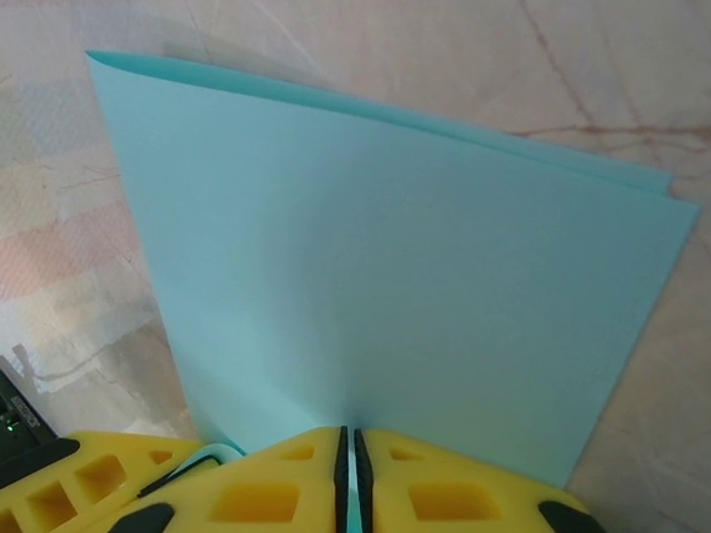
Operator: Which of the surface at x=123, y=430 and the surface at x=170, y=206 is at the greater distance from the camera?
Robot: The surface at x=123, y=430.
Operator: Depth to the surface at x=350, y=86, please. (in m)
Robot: ~0.062m.
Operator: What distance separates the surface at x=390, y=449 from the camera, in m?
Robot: ~0.078m.
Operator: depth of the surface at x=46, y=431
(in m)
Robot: ~0.383m.
